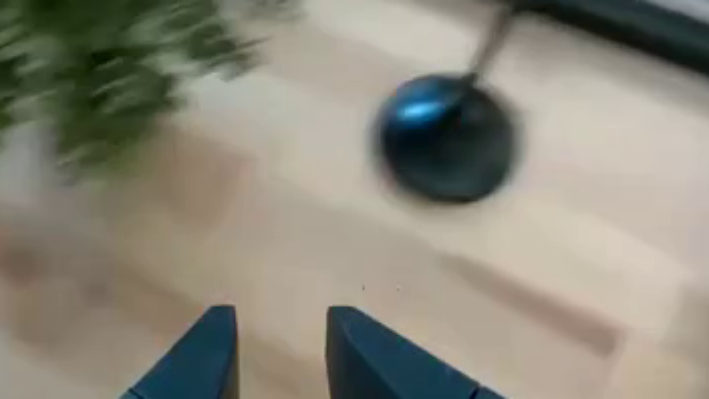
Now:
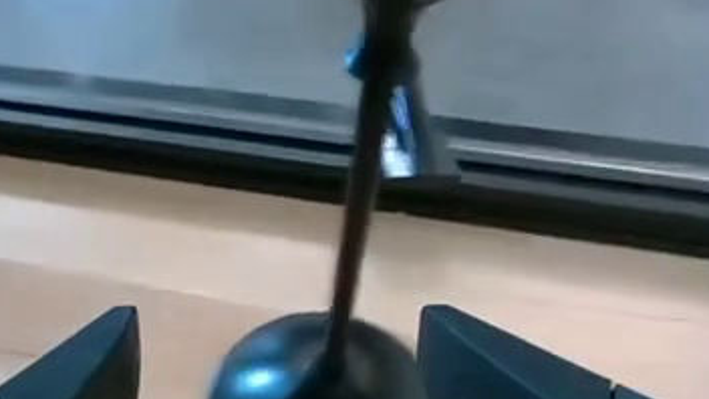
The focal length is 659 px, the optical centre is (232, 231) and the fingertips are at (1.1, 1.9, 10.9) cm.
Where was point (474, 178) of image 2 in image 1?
[595, 5]
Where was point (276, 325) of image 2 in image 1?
[435, 78]
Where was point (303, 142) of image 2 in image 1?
out of view
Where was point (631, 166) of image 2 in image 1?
out of view
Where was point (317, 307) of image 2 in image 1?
[462, 68]
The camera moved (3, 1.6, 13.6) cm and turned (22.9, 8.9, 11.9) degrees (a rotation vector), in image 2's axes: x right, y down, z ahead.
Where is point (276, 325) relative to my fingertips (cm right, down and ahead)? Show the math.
In image 1: (435, 78)
Lens distortion: small
Corrected for the turn = (435, 78) rotated by (-22.9, -8.9, -11.9) degrees = (317, 318)
Shift in x = 317 - 276 = 41 px
Pixels from centre = 317 - 232 = 85 px
Depth = (focal length * move right - pixels from centre * move ahead) / shift = (659 * 3 - 85 * 13.6) / 41 = (1977 - 1156) / 41 = 821 / 41 = 20.0 cm
Right of the camera = (x - centre x) * depth / focal length = (276 - 232) * 20.0 / 659 = 1.3 cm
Down from the camera = (y - centre y) * depth / focal length = (325 - 231) * 20.0 / 659 = 2.9 cm
Offset = (right, down, depth) - fingertips = (1.3, 2.9, 20.0) - (1.1, 1.9, 10.9) = (0.2, 1.0, 9.1) cm
Is that point where the fingertips would close? no
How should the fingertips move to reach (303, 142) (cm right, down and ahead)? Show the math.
In image 1: out of view, so can't triangulate
Depth by eye ≈ 25.8 cm
Right of the camera = (x - centre x) * depth / focal length = (303 - 232) * 25.8 / 659 = 2.8 cm
Down from the camera = (y - centre y) * depth / focal length = (142 - 231) * 25.8 / 659 = -3.5 cm
Offset = (right, down, depth) - fingertips = (2.8, -3.5, 25.8) - (1.1, 1.9, 10.9) = (1.7, -5.4, 14.9) cm
Is that point where the fingertips would close? no
